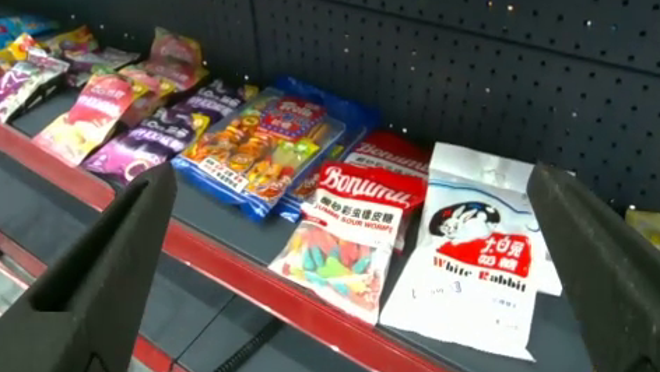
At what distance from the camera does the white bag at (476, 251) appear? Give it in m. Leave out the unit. 0.463
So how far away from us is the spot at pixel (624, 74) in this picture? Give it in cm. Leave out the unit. 47.5
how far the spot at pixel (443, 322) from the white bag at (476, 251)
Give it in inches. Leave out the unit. 3.2
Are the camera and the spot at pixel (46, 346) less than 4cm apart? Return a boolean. False
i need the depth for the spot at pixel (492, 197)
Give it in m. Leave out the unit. 0.496
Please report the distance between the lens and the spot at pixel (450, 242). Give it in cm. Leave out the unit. 46.7
